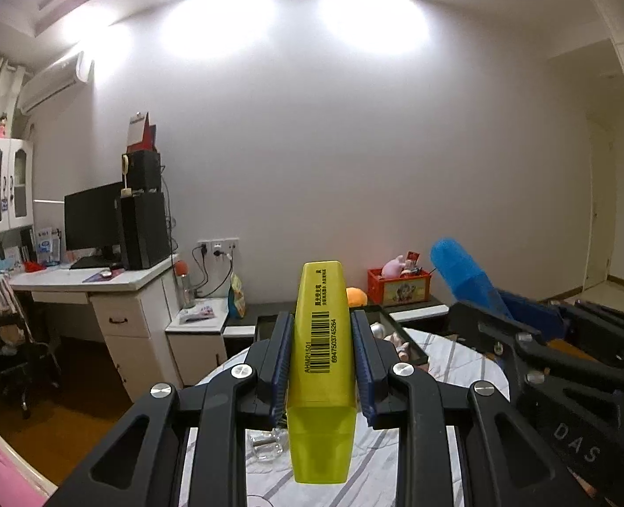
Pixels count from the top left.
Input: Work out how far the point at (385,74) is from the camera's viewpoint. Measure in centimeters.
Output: Around 137.1cm.
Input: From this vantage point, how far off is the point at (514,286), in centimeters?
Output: Around 176.9cm.
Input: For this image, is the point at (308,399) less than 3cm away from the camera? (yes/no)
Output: No.
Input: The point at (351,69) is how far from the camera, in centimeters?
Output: Around 135.0cm.
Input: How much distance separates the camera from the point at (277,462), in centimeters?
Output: Around 26.0cm.
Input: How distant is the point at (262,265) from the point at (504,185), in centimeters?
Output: Around 180.5cm.
